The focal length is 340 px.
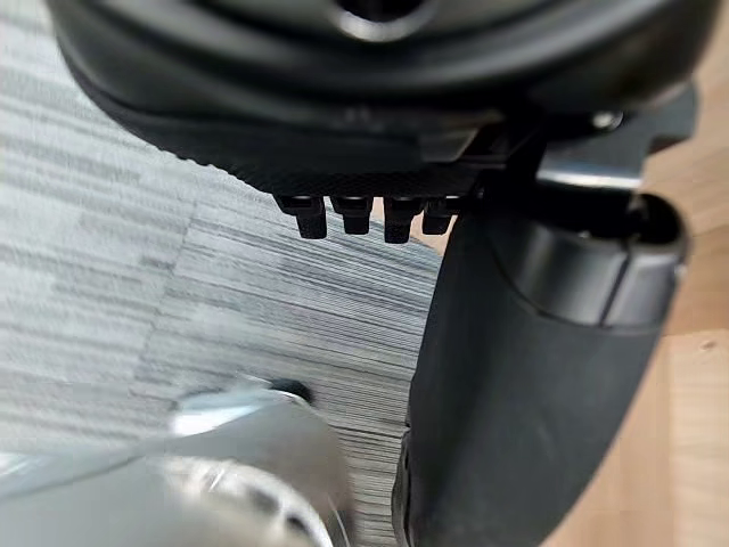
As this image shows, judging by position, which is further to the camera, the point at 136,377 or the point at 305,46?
the point at 136,377

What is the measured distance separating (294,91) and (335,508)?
18.6 cm

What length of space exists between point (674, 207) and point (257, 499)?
6.16 inches

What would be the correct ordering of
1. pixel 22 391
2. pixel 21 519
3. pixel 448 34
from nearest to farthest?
pixel 448 34 → pixel 21 519 → pixel 22 391

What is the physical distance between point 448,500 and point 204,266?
1.885 feet

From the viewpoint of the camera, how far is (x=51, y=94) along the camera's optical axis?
1.736ft

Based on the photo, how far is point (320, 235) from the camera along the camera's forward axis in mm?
155

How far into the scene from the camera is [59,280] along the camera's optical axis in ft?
1.600

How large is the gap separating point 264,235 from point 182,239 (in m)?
0.125

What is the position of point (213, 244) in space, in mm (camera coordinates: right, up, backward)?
(-273, 74, -559)

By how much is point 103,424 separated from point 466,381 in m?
0.602

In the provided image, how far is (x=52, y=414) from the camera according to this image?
45.7 centimetres

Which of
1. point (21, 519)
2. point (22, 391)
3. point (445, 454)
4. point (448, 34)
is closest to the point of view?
point (448, 34)

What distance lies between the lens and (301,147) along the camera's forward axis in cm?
5.4

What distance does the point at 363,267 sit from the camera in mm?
628

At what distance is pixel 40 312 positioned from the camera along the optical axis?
47.4 centimetres

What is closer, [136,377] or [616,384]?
[616,384]

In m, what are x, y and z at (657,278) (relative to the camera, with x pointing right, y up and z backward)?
(0.035, 0.001, -0.043)

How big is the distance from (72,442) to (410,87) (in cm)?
63.8

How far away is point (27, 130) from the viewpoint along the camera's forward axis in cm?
51.0

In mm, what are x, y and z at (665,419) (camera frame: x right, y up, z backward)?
(523, -239, -617)

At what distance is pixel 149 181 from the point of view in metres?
0.548

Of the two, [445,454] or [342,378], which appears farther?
[342,378]
